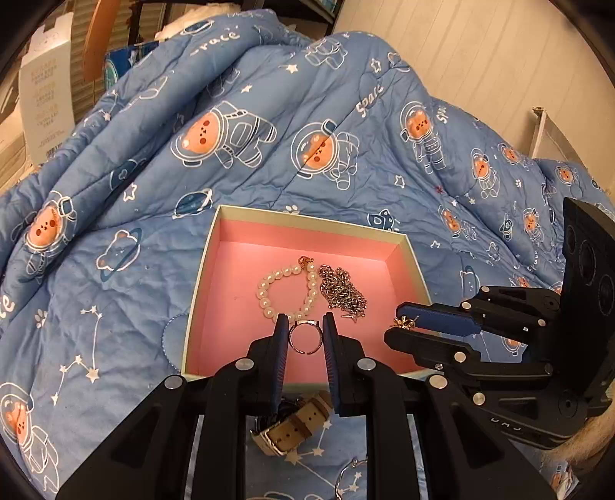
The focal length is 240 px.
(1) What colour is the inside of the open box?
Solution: Pink
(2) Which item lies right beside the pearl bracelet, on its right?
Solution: A tangled metal chain
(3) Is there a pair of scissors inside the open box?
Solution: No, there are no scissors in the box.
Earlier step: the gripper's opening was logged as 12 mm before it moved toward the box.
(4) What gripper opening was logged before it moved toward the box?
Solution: 12 mm
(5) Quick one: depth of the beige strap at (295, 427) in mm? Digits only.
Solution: 108
